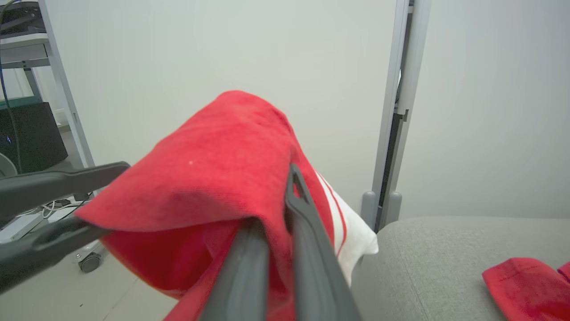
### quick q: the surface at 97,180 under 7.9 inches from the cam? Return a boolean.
True

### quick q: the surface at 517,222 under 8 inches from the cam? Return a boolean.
False

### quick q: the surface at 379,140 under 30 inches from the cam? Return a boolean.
True

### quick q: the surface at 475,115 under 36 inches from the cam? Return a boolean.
True

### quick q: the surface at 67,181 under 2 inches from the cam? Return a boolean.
False

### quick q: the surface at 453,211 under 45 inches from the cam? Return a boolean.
True

